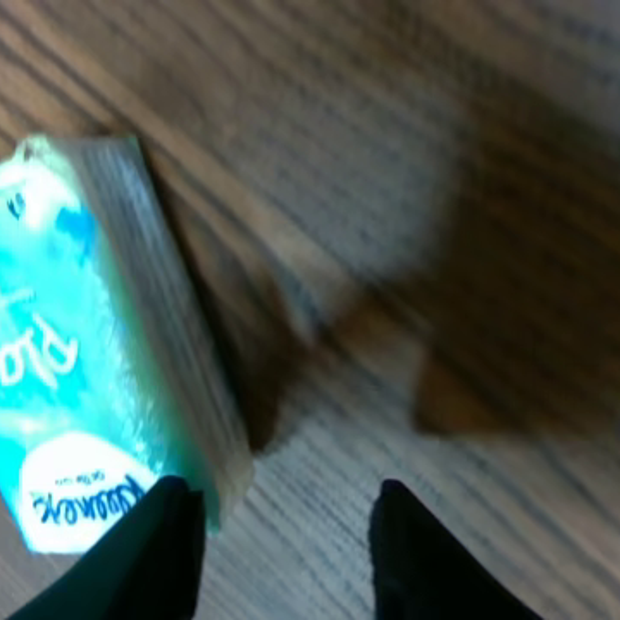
claw alignment to the teal packet near x=35, y=260: 40 mm to the left; 38 mm up.
fingertip plane to the teal packet near x=35, y=260: 18 mm.
